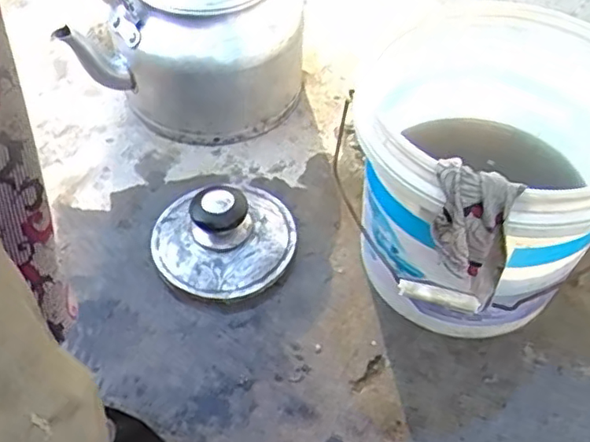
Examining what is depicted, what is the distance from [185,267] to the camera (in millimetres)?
568

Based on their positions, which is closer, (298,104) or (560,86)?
(560,86)

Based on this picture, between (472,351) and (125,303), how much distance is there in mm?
310

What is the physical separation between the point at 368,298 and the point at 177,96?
29.2 cm

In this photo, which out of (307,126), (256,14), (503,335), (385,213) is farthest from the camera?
(307,126)

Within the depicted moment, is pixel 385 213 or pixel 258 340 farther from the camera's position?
pixel 258 340

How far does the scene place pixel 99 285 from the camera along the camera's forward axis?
1.890 feet

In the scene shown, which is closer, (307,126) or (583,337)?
(583,337)

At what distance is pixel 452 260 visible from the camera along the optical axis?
39.8cm

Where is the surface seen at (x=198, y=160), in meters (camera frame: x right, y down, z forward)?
(-0.105, -0.066, 0.680)

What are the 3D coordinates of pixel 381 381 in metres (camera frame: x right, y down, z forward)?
(0.072, 0.134, 0.520)

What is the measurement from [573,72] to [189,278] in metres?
0.390

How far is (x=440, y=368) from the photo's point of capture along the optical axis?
52.5cm

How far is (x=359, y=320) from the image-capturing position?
0.556 metres

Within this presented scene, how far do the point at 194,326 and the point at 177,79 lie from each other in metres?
0.256

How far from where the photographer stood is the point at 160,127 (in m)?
0.692

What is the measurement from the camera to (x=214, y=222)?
1.808 ft

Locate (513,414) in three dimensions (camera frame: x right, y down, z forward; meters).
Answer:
(0.176, 0.156, 0.502)

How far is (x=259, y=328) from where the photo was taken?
21.70 inches

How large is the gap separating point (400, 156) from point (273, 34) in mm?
262

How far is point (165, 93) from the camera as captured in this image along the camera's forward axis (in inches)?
25.83

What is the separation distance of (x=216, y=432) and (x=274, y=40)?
372 millimetres

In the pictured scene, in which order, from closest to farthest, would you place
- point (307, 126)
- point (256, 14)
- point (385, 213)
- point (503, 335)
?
point (385, 213)
point (503, 335)
point (256, 14)
point (307, 126)
